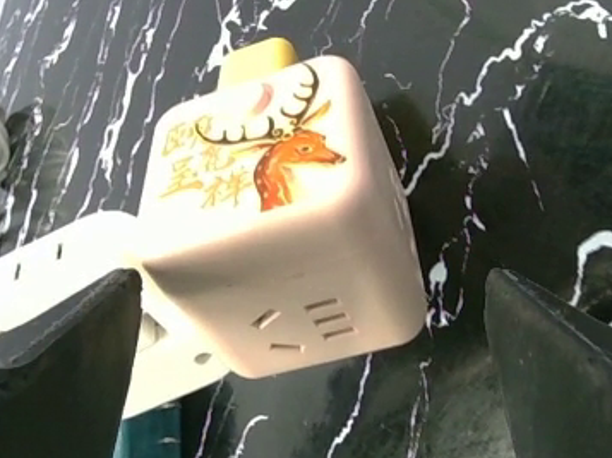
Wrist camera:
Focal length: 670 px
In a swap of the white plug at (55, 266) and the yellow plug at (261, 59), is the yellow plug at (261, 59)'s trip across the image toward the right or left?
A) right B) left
B)
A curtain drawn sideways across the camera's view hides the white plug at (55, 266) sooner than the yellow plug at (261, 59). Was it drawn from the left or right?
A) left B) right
A)
